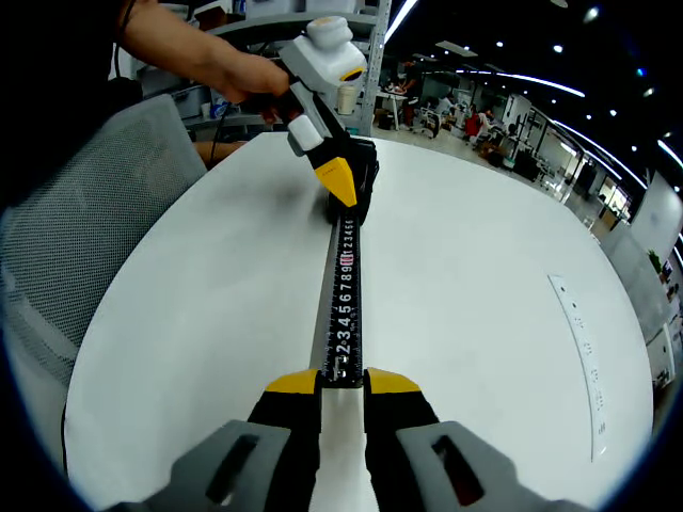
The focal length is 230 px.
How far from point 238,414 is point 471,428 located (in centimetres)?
16.5

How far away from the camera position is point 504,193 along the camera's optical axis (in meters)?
0.439

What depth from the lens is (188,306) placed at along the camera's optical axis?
157 millimetres

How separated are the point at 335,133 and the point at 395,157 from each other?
284 mm

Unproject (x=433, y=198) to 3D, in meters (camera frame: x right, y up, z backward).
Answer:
(0.138, 0.106, -0.334)

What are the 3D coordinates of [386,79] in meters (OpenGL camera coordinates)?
(0.771, 3.675, -3.297)

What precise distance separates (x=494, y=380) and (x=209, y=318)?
0.243 meters

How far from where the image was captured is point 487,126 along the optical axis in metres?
3.345

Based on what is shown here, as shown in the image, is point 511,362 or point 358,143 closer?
point 511,362

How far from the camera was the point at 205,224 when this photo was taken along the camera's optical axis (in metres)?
0.231

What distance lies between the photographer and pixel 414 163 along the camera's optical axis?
1.442 feet

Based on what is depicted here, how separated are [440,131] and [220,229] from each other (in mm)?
5440

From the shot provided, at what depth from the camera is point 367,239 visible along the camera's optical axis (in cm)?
24.2

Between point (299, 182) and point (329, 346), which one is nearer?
point (329, 346)

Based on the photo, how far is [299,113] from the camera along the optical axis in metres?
0.172

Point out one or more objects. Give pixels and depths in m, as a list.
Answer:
- blade (344, 309): 0.150 m

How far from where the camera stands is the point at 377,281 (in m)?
0.204

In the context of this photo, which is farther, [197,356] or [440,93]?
[440,93]
